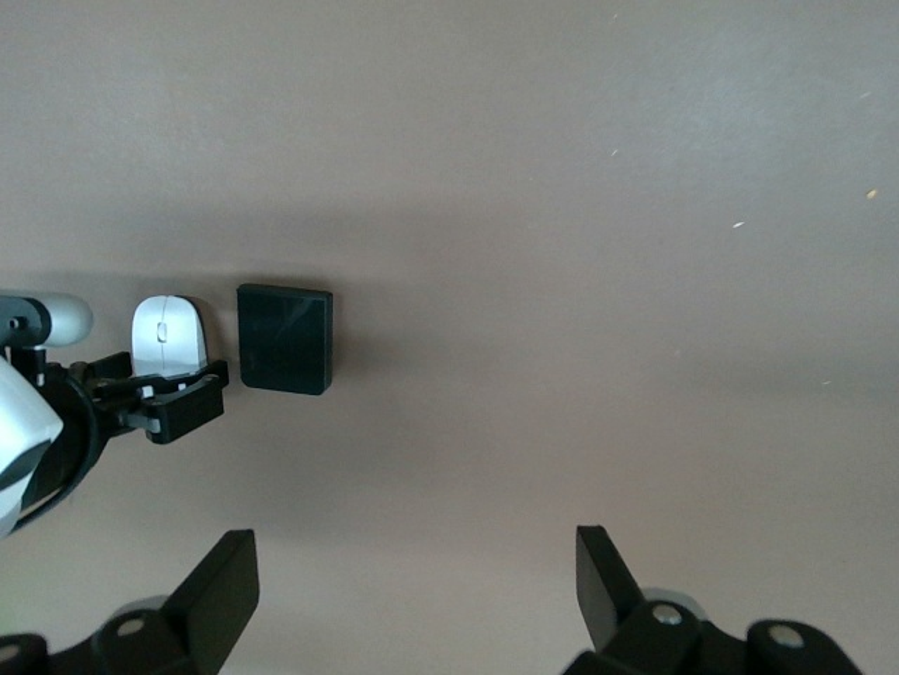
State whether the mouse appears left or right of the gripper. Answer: Left
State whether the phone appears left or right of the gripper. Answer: Left
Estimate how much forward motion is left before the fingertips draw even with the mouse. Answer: 26.1 centimeters
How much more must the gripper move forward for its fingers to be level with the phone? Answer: 26.0 centimeters
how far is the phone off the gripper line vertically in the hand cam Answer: Up: 3.0 centimeters
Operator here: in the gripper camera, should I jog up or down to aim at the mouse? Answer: Up
